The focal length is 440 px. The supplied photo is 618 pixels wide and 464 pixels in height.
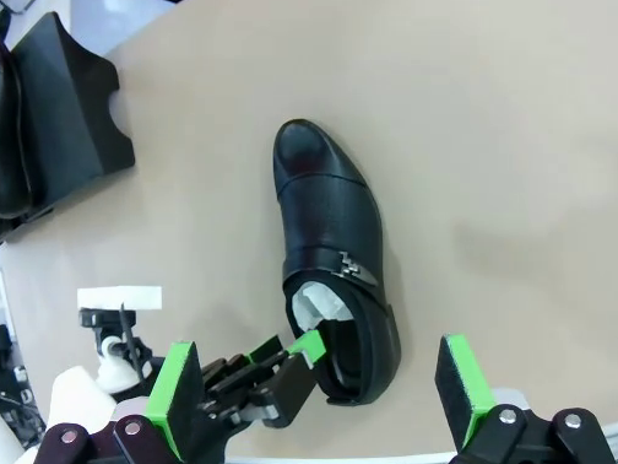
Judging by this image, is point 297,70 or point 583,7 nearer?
point 583,7

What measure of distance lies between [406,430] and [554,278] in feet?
0.710

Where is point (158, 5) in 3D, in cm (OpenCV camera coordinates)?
(-66.6, -99.4, 171.3)

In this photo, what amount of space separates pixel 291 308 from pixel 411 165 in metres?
0.174

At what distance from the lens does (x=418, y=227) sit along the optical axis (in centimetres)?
41.3

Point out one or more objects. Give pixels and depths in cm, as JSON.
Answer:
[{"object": "black stand", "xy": [74, 116], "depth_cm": 50.7}, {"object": "glossy black shoe", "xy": [331, 251], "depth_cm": 37.4}]

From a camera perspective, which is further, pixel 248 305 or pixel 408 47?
pixel 248 305

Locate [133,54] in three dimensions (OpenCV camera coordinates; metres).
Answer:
(-0.251, -0.250, 0.565)

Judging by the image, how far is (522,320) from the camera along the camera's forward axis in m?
0.374

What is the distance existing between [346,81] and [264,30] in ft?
0.407

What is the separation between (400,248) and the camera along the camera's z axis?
16.60 inches

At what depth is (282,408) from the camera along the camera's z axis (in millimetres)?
271

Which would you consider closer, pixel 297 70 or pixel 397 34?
pixel 397 34

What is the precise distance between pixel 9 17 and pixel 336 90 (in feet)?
10.410

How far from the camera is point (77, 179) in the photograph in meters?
0.532

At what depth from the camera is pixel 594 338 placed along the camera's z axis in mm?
344

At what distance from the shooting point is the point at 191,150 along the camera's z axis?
524 mm

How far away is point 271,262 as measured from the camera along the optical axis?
0.485 m
